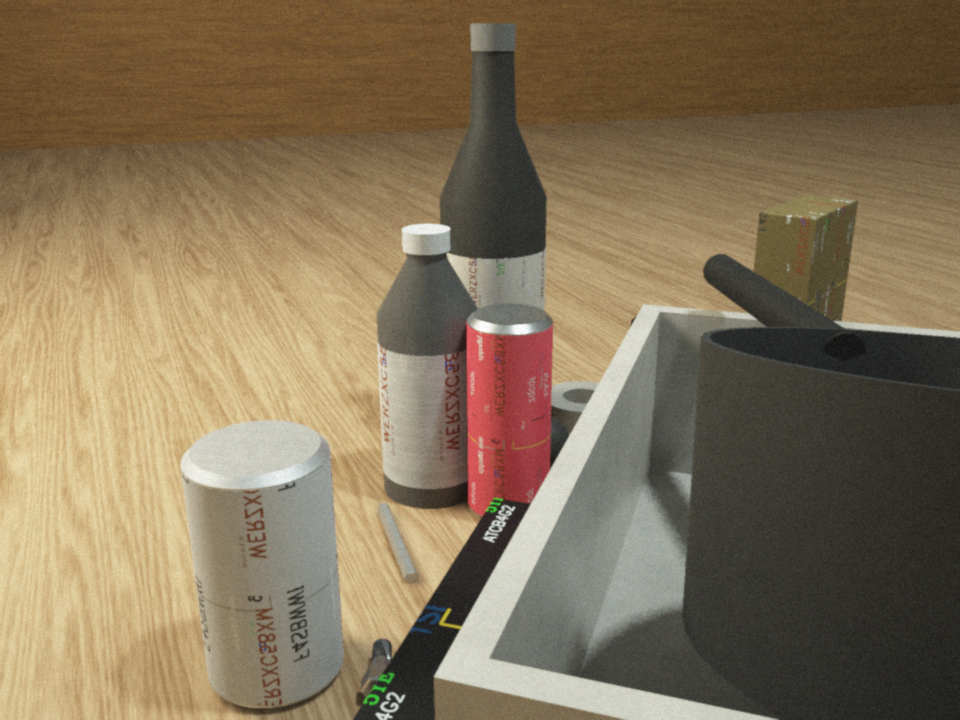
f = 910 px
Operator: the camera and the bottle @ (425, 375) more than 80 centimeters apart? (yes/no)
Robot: No
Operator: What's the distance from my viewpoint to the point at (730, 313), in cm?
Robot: 60.6
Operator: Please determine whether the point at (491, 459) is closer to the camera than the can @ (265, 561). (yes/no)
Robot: No
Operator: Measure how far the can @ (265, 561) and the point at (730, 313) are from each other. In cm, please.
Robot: 35.3
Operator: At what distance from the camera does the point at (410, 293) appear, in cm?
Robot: 56.7
